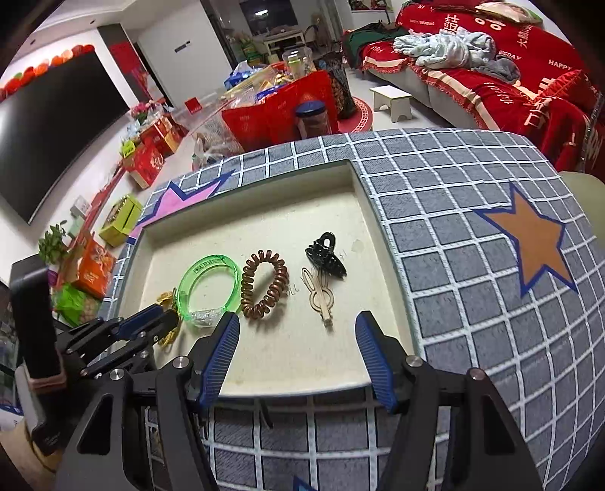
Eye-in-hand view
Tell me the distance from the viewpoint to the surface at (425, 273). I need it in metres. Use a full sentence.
The camera is separated from the surface at (425, 273) by 0.176 m.
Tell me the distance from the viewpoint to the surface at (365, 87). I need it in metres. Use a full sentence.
The camera is separated from the surface at (365, 87) by 1.789 m.
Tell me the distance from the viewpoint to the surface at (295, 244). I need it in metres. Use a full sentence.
The camera is separated from the surface at (295, 244) by 0.226 m.
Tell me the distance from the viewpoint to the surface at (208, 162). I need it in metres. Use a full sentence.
The camera is separated from the surface at (208, 162) by 0.700 m.
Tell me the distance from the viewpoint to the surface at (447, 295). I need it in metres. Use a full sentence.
The camera is separated from the surface at (447, 295) by 0.160 m.
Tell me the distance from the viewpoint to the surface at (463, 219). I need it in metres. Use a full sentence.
The camera is separated from the surface at (463, 219) by 0.190 m.
